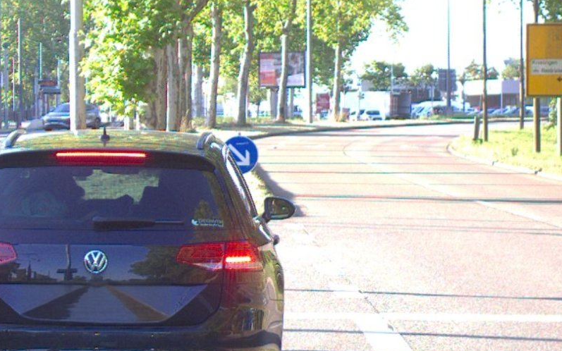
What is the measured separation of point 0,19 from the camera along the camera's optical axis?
113ft

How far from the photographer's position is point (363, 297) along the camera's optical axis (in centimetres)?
2031

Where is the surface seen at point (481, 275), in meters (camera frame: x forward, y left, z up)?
(23.56, -1.95, -0.96)

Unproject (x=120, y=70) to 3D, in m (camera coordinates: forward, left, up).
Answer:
(47.31, 3.15, 2.05)

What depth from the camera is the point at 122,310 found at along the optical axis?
37.1ft

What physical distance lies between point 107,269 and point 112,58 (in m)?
36.4

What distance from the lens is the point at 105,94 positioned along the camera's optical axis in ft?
162

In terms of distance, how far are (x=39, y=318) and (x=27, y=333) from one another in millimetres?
87

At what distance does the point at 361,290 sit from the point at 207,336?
32.8ft

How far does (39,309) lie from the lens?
11.3 meters

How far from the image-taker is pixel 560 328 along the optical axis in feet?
58.1

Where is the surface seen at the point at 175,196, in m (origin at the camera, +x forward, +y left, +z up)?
(11.39, 0.50, -0.10)

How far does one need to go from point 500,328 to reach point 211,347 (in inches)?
266

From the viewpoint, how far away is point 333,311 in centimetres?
1881

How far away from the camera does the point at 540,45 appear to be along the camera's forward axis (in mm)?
73990

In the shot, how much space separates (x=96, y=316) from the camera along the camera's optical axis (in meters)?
11.3
